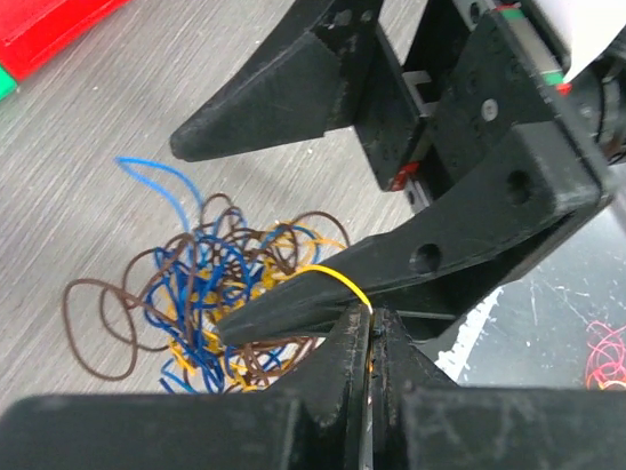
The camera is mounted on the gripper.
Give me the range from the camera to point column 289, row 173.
48.4 cm
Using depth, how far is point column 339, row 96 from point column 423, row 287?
8.9 cm
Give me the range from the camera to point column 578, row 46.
11.8 cm
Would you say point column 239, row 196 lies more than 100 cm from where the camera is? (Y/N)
N
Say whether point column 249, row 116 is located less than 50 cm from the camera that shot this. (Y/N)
Y
